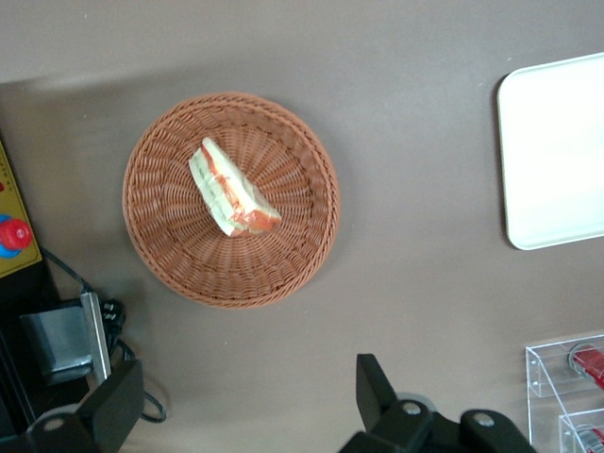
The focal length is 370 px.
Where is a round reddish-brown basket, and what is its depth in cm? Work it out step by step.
Pixel: (169, 265)
Edges: (122, 201), (339, 201)
Apparent size = 339 - 122 = 217 px
Actual size ~ 28.8 cm
Depth = focal length * actual size / apparent size = 370 * 28.8 / 217 = 49.1 cm
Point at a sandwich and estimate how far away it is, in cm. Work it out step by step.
Pixel: (231, 189)
Edges: (208, 210), (245, 177)
Apparent size = sqrt((245 - 208)**2 + (210 - 177)**2) = 50 px
Actual size ~ 6.1 cm
Depth = focal length * actual size / apparent size = 370 * 6.1 / 50 = 45.1 cm
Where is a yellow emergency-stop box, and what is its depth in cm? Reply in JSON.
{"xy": [7, 227], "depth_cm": 45.9}
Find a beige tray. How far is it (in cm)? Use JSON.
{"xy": [557, 151], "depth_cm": 53.8}
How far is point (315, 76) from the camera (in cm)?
51.0
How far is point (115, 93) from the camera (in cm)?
50.8
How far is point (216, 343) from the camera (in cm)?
59.1
